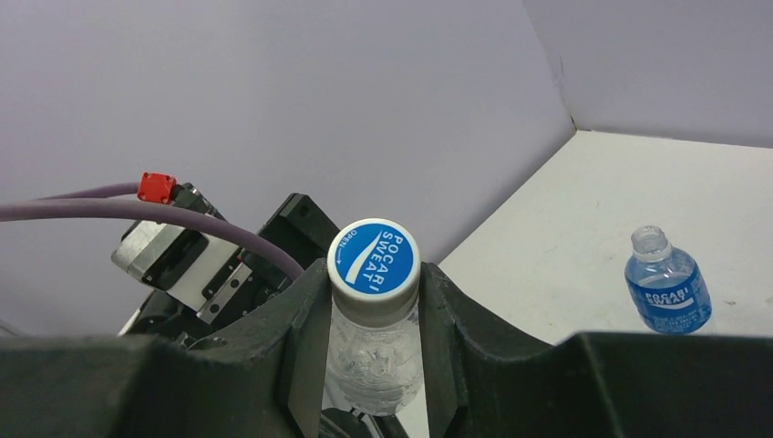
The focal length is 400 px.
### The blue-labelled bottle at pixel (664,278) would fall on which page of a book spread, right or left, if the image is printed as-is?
right

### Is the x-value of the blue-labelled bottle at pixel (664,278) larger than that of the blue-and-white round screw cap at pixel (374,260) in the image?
yes

